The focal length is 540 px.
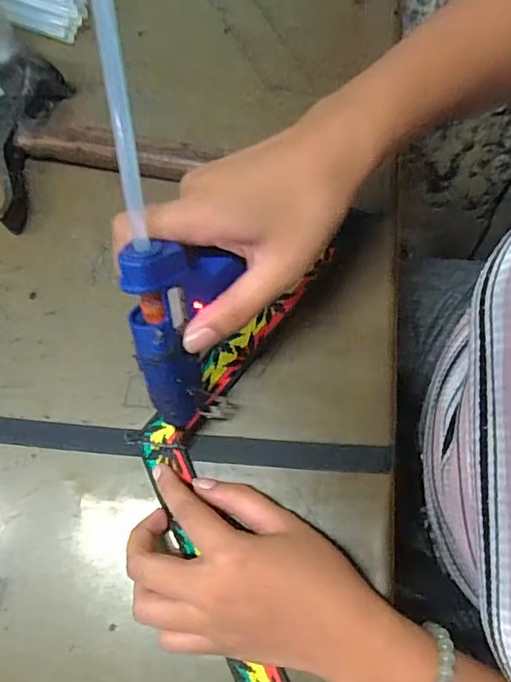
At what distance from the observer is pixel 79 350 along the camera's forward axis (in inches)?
14.00

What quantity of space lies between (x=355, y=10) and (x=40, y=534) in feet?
1.42

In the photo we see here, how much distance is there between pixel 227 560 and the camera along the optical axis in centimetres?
24.8

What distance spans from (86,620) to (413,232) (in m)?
0.75

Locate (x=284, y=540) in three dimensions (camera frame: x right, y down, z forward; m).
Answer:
(0.015, 0.103, 0.264)

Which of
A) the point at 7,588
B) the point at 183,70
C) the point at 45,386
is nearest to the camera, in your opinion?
the point at 7,588

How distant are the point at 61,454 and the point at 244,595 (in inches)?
5.96

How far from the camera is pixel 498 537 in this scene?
0.20m

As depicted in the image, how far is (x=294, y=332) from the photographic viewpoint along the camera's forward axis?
0.35m

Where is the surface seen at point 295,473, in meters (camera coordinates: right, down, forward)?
(0.024, 0.081, 0.316)

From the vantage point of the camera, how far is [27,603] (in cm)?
30.1

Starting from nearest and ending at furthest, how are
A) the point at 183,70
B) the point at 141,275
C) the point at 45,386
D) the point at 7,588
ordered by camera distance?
1. the point at 141,275
2. the point at 7,588
3. the point at 45,386
4. the point at 183,70

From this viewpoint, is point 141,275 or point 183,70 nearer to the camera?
point 141,275

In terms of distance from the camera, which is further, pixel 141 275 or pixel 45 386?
pixel 45 386

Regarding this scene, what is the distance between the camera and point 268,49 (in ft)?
1.41

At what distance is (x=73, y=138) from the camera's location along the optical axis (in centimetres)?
39.1

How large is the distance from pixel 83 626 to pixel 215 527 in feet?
0.35

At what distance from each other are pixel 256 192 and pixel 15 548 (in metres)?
0.24

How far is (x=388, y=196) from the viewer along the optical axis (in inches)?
14.43

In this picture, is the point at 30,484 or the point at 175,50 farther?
the point at 175,50

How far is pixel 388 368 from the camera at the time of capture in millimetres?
336

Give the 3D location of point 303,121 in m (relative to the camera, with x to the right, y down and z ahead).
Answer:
(0.025, -0.106, 0.284)
